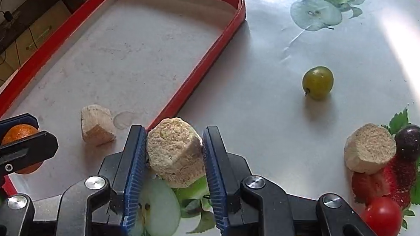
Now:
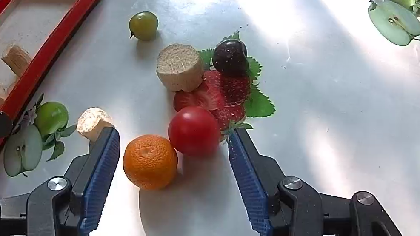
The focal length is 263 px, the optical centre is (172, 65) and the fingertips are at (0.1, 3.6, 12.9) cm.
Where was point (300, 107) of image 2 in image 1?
out of view
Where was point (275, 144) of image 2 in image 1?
out of view
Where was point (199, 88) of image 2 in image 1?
[378, 171]
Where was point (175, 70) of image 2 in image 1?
[375, 158]
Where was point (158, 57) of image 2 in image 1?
[356, 137]
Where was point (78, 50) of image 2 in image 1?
[223, 89]
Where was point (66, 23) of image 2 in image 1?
[212, 53]
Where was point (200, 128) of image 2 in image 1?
[394, 223]
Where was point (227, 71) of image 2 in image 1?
[407, 158]
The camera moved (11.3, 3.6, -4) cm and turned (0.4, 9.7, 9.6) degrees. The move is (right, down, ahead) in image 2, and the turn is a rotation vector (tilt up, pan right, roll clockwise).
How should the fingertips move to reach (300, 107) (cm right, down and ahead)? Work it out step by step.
Match in image 1: out of view, so can't triangulate
Depth ≈ 16.4 cm
Right of the camera ≈ 8.8 cm
Down from the camera ≈ 2.9 cm
Offset = (right, down, depth) − fingertips = (8.8, 2.9, 16.4) − (0.1, 3.6, 12.9) = (8.7, -0.7, 3.5) cm
Is that point where the fingertips would close? no
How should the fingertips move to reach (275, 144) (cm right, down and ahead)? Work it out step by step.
Match in image 1: out of view, so can't triangulate
Depth ≈ 15.5 cm
Right of the camera ≈ 6.7 cm
Down from the camera ≈ 5.1 cm
Offset = (right, down, depth) − fingertips = (6.7, 5.1, 15.5) − (0.1, 3.6, 12.9) = (6.6, 1.5, 2.6) cm
Is that point where the fingertips would close? no
